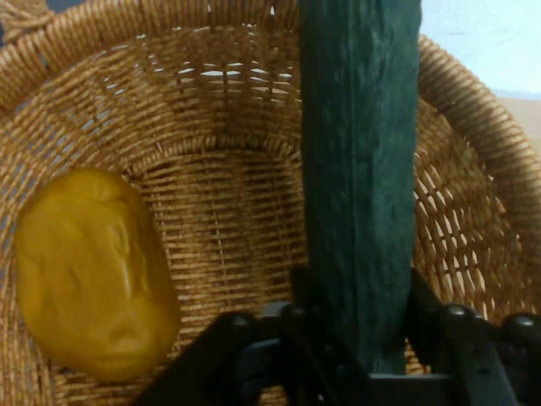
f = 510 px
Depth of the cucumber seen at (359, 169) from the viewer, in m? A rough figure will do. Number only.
0.13
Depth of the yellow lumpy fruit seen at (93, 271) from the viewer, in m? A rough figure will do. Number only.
0.20
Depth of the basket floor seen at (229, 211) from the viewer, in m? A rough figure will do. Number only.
0.25
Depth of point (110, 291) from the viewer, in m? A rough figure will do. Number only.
0.20
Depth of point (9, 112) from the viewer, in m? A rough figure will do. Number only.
0.22
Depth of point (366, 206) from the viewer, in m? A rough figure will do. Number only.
0.14
